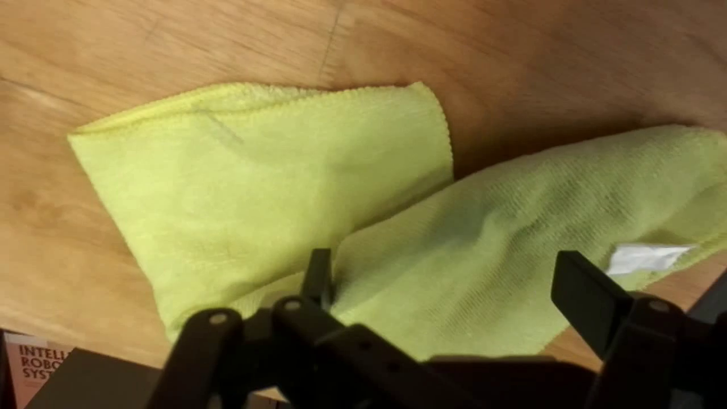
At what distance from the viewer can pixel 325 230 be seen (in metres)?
0.202

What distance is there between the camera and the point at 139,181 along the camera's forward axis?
18.9cm

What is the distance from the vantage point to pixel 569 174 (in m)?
0.169

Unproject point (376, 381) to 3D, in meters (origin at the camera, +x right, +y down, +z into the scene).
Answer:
(0.002, 0.034, 0.080)

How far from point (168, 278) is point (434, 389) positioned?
0.176 m

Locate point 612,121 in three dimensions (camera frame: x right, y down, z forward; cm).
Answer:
(11.0, -3.8, 18.5)

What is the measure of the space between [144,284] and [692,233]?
26.9cm

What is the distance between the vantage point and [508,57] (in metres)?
0.173

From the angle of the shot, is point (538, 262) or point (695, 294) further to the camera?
point (695, 294)

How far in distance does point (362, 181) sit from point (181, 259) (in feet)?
0.325

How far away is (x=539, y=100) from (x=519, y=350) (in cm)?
11.8

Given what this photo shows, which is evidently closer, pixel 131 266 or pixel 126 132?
pixel 126 132

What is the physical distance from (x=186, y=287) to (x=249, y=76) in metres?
0.112

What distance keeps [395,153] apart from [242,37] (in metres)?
0.079

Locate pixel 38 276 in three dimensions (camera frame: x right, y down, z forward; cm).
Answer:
(-17.5, 3.7, 22.2)

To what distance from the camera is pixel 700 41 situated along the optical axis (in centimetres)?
17.0

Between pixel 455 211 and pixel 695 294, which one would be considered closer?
pixel 455 211

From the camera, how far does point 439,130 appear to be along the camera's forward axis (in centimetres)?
18.0

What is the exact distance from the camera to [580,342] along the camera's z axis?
243 millimetres

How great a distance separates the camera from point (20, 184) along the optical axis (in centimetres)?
19.9

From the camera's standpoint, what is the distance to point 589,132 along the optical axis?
187 mm
